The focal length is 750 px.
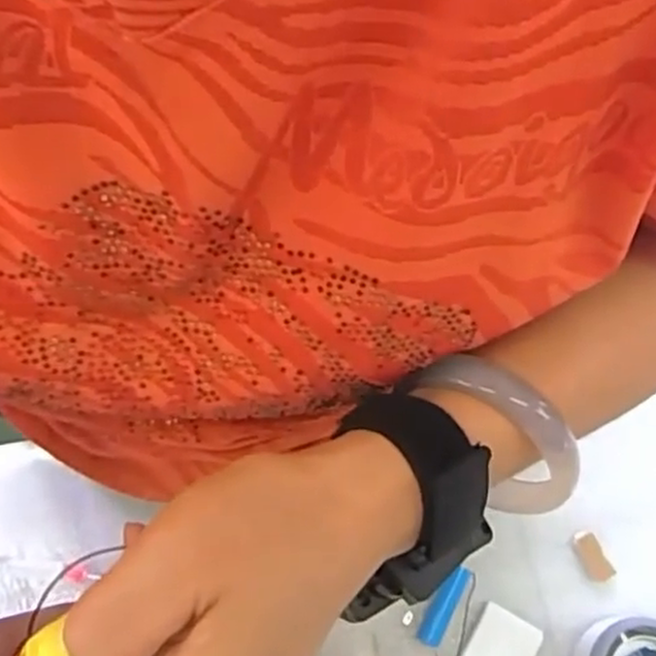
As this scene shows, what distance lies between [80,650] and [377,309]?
11.4cm

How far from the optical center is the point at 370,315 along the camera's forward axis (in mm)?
216

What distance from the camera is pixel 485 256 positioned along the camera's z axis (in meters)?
0.21

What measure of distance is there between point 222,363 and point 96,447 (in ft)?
0.49

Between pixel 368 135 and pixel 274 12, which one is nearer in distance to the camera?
pixel 274 12

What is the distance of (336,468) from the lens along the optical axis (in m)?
0.21

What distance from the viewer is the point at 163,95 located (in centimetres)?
18.3

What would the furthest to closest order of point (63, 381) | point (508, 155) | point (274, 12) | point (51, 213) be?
1. point (63, 381)
2. point (51, 213)
3. point (508, 155)
4. point (274, 12)

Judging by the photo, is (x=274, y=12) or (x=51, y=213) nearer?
(x=274, y=12)

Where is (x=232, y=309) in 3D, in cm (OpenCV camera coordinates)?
(-2.9, -0.5, 23.3)

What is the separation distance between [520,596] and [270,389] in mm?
278

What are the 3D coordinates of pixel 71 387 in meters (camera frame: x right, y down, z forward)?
(-0.081, 0.019, 0.247)

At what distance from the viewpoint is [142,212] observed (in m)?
0.21

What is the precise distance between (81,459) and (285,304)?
0.22 metres

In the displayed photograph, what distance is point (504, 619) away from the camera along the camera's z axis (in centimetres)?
43.3

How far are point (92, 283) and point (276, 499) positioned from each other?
0.269 feet

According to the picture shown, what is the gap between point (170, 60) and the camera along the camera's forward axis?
177 millimetres

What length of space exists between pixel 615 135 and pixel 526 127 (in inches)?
1.24

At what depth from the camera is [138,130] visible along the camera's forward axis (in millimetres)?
191

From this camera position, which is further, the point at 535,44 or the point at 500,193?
the point at 500,193

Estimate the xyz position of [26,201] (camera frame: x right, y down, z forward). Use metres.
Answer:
(-0.077, -0.032, 0.204)

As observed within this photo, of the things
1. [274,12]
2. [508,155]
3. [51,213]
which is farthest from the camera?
[51,213]

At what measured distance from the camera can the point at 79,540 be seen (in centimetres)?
46.7
